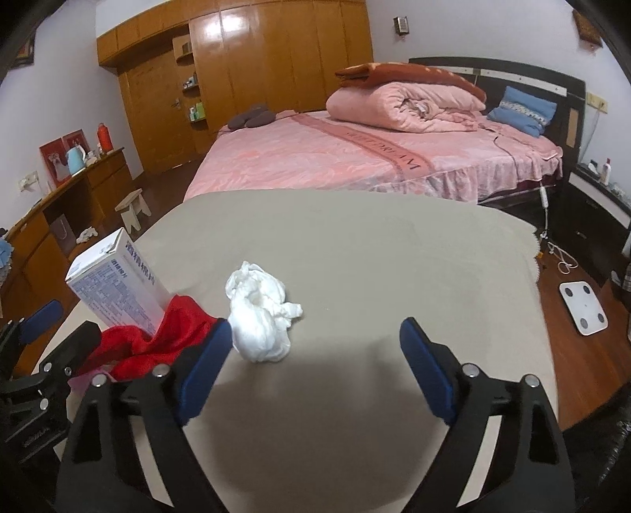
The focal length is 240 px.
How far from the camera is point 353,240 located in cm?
25.3

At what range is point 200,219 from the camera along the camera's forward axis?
342 mm

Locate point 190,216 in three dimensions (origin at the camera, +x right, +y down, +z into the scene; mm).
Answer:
(-206, -69, 354)

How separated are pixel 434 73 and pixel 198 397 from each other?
1.223 meters

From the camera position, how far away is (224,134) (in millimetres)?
1447

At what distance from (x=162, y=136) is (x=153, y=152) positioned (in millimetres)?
282

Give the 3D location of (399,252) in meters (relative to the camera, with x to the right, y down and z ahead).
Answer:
(0.082, -0.006, 0.230)

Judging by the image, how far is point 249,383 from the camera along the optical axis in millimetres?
148

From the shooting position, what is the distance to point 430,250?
22.6cm

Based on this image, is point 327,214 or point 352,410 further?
point 327,214

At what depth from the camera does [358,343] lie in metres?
0.164

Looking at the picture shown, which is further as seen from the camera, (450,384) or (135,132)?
(135,132)

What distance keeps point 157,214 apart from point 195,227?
1920mm

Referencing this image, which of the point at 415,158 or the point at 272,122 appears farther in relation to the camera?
the point at 272,122

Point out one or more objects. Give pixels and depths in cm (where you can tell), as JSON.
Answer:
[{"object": "crumpled white tissue", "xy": [260, 312], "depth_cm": 13.5}, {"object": "white scale", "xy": [583, 304]}]

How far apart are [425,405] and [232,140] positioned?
4.600 feet

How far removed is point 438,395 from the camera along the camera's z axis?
6.3 cm

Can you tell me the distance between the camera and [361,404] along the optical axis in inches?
5.11
